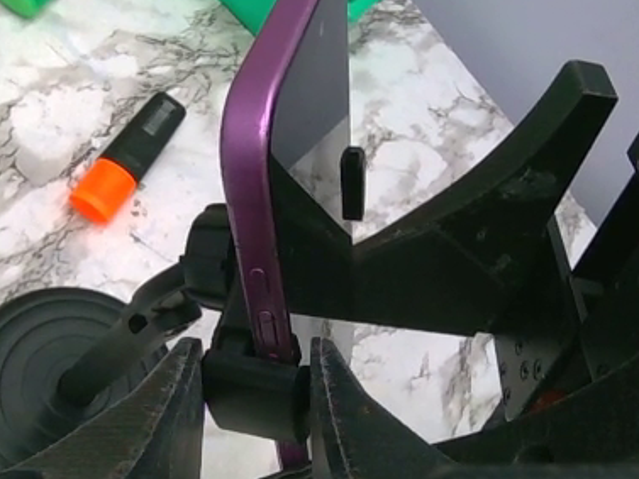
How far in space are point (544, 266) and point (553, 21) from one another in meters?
0.480

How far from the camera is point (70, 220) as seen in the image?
1.215ft

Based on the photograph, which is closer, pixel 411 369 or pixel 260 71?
pixel 260 71

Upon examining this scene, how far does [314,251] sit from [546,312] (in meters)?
0.090

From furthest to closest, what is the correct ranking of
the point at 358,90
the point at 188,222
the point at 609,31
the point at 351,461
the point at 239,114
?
the point at 609,31, the point at 358,90, the point at 188,222, the point at 239,114, the point at 351,461

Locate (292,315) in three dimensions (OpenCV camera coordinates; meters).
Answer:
(-0.006, 0.015, 0.133)

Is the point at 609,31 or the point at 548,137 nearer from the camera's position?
the point at 548,137

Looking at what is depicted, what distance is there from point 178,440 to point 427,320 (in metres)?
0.147

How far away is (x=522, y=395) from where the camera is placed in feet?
0.683

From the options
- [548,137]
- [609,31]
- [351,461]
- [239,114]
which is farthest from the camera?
[609,31]

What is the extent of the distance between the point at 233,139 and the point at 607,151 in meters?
0.616

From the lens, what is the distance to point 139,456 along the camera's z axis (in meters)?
0.081

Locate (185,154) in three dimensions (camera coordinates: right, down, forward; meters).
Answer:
(-0.087, -0.055, 0.432)

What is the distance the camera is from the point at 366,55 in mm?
579

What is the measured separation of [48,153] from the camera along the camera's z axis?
381 millimetres

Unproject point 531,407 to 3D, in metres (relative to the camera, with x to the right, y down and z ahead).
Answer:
(0.063, 0.050, 0.200)

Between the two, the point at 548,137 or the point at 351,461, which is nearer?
the point at 351,461

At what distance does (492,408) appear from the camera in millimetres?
484

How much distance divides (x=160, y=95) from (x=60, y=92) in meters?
0.061

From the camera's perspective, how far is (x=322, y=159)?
0.156 meters

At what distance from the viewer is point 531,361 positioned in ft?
0.683

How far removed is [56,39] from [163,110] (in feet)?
0.266

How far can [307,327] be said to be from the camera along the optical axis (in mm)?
150
